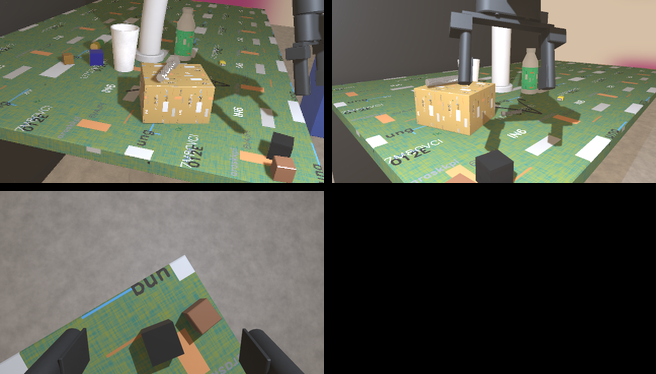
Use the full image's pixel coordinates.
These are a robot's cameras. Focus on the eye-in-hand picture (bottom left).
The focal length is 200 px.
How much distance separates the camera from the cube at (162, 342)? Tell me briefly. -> It's roughly 20.2cm from the lens.
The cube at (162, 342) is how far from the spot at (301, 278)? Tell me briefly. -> They're about 112.6cm apart.
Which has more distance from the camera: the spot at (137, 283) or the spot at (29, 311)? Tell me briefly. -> The spot at (29, 311) is farther.
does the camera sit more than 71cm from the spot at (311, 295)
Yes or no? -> yes
